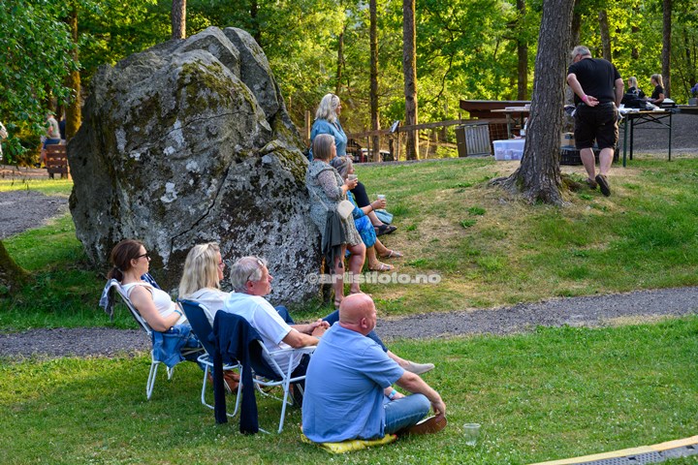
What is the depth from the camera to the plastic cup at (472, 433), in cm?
656.3
